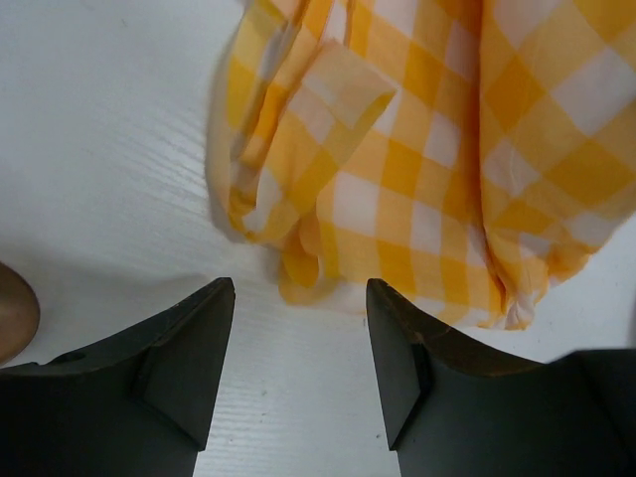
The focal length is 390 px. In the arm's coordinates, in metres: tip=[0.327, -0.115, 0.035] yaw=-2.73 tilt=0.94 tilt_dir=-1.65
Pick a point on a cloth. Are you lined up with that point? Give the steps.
Cloth: pixel (438, 148)
Where the gripper would land, going straight down: (271, 275)
Error right in the image ≈ 0.088 m
Error up in the image ≈ 0.060 m
Image right, in the arm's axes = (cos(yaw), sin(yaw)) = (cos(-2.73), sin(-2.73)) = (-0.916, -0.400)
Image up, in the arm's axes = (-sin(yaw), cos(yaw)) = (0.400, -0.916)
Move = error right × image right + error up × image up = 0.088 × (-0.916, -0.400) + 0.060 × (0.400, -0.916) = (-0.057, -0.090) m
Target = tip + move = (0.327, -0.115) + (-0.057, -0.090) = (0.270, -0.205) m
Distance to move = √((-0.057)² + (-0.090)²) = 0.107 m
Lined up (within 0.02 m)? 0.107 ≥ 0.02, so no
